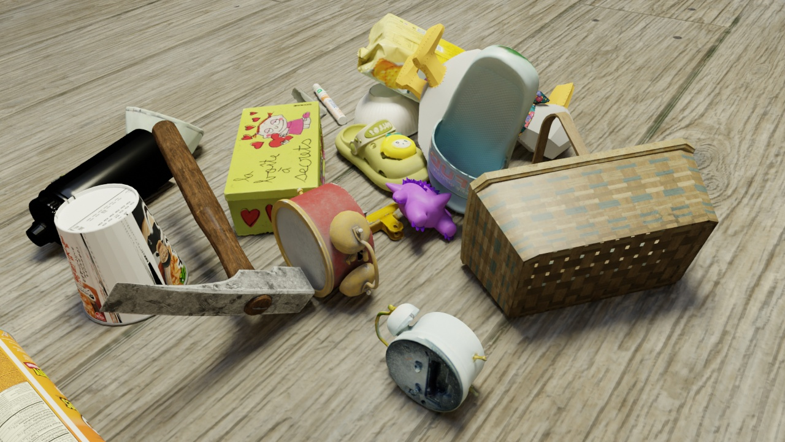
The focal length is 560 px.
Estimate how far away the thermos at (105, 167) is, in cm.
76.4
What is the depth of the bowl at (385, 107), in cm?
92.7
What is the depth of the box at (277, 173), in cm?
79.6
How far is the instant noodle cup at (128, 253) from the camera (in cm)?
64.0
